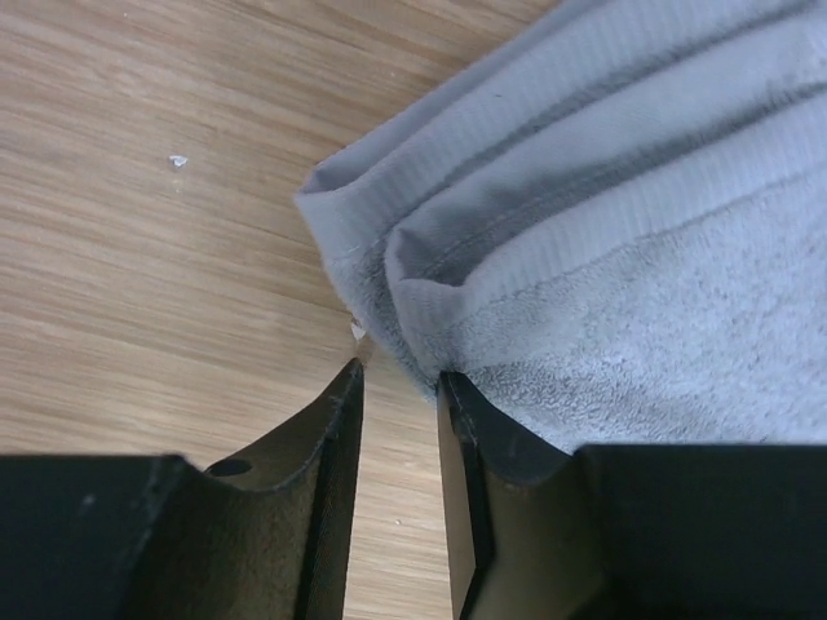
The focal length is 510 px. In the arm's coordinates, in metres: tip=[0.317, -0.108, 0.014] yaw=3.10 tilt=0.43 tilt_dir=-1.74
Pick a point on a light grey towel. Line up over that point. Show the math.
Light grey towel: at (584, 229)
Going straight down, the gripper lands at: (403, 374)
Offset right in the picture ≈ 0.044 m
Offset up in the picture ≈ 0.047 m
Picture right, in the arm's axes = (cos(yaw), sin(yaw)) = (cos(3.10), sin(3.10)) = (-0.999, 0.042)
Picture up, in the arm's axes = (-sin(yaw), cos(yaw)) = (-0.042, -0.999)
Move = offset right × picture right + offset up × picture up = 0.044 × (-0.999, 0.042) + 0.047 × (-0.042, -0.999) = (-0.046, -0.045) m
Goal = tip + move = (0.317, -0.108) + (-0.046, -0.045) = (0.271, -0.153) m
Length of the move = √((-0.046)² + (-0.045)²) = 0.064 m
Lined up before the move (within 0.02 m)? 0.064 ≥ 0.02, so no
